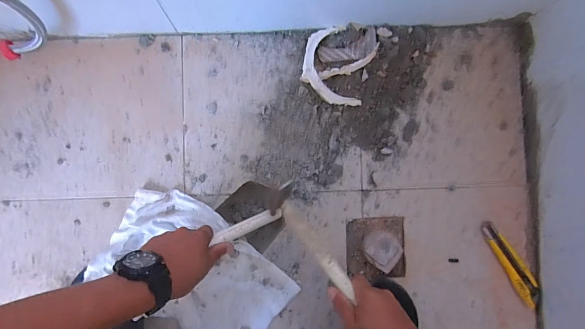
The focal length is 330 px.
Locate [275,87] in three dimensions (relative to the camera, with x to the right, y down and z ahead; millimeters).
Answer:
(-29, -133, 562)

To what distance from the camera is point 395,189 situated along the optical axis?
0.572 meters

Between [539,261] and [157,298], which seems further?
[539,261]

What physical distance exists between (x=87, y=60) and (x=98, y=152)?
6.15 inches

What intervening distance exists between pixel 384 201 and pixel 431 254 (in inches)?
4.88

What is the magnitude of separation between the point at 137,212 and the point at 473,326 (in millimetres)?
605

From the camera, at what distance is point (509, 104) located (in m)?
0.600

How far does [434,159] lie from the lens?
1.900 feet

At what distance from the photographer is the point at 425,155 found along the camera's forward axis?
1.898 ft

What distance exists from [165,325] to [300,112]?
1.371ft

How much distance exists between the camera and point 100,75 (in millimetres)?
541

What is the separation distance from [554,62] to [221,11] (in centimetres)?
54.8

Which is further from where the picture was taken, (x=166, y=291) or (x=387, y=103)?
(x=387, y=103)

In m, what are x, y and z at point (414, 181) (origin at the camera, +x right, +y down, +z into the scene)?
(0.215, 0.030, 0.573)

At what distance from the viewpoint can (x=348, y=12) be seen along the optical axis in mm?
580

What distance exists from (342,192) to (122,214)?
0.368 metres

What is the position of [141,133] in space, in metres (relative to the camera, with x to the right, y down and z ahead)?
(-0.250, -0.052, 0.541)

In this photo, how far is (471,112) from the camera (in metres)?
0.592

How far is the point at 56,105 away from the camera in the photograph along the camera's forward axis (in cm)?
53.9

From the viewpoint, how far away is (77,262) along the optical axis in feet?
1.734
